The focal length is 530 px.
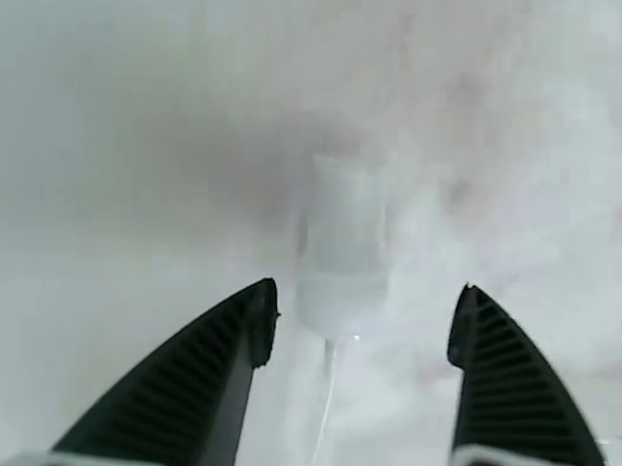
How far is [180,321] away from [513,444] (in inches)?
3.67

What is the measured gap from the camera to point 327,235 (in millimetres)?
141

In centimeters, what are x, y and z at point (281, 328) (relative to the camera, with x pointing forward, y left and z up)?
(14.9, 0.8, -2.7)

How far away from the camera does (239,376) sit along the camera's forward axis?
11.3 centimetres

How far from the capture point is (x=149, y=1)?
12.5 centimetres

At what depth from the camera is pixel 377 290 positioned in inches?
5.71

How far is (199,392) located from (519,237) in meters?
0.095

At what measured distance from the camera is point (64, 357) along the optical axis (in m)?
0.148

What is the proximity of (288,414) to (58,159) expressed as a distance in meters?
0.093

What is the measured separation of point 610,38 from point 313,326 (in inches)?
4.08

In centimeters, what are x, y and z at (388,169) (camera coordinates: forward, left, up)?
(13.8, -2.0, 1.6)

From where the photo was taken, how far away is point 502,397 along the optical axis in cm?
9.3

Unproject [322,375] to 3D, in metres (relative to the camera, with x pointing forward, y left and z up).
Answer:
(0.153, -0.003, -0.041)

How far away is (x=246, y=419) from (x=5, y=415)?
68 millimetres

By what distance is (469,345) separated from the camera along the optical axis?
0.108m

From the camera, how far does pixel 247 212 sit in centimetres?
13.9

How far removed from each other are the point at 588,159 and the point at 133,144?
11.6 centimetres

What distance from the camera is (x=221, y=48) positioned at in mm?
129
